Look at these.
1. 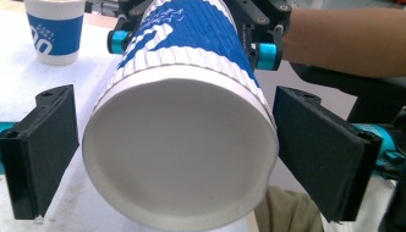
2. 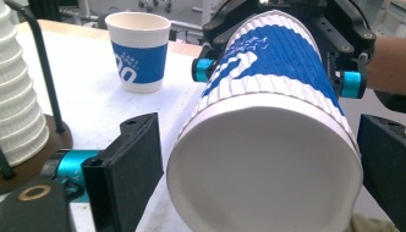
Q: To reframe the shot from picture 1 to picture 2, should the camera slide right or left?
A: Left.
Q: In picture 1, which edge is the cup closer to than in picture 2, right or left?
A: Left.
